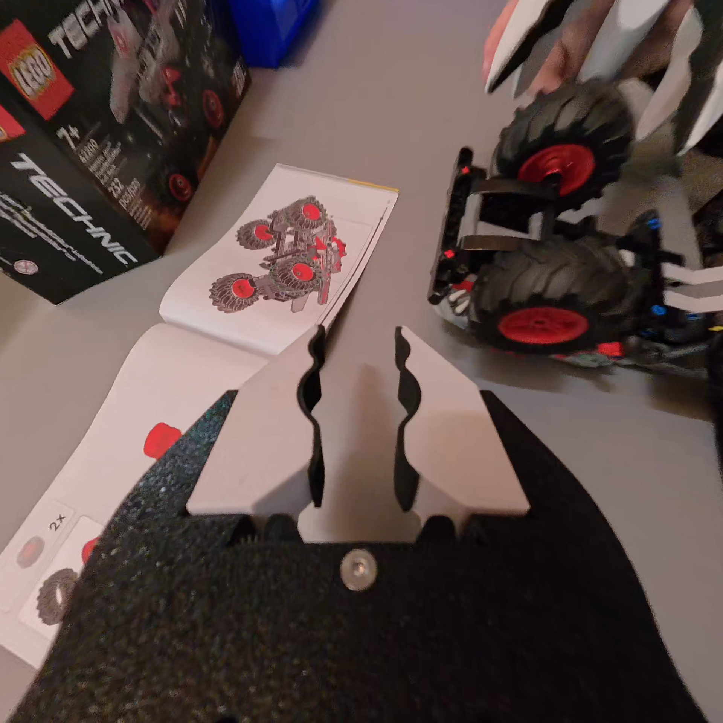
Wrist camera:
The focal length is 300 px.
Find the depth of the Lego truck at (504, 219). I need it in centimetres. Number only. 16.4
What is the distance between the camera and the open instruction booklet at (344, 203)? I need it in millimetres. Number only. 277
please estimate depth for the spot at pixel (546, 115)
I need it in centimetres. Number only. 13.8
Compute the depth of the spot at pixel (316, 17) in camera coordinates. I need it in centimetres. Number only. 40.7
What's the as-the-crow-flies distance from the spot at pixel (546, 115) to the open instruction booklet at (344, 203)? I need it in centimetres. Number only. 17.4
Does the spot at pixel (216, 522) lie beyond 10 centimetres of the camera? no
